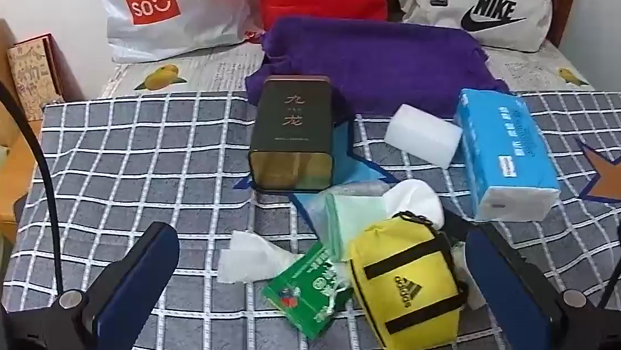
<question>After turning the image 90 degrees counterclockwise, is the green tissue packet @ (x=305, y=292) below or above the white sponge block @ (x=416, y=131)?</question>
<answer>below</answer>
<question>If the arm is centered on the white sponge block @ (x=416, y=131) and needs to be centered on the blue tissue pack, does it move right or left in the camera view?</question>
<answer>right</answer>
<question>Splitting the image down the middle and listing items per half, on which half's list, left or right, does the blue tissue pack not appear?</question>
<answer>left</answer>
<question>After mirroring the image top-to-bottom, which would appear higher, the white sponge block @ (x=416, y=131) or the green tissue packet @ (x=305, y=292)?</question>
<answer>the green tissue packet</answer>
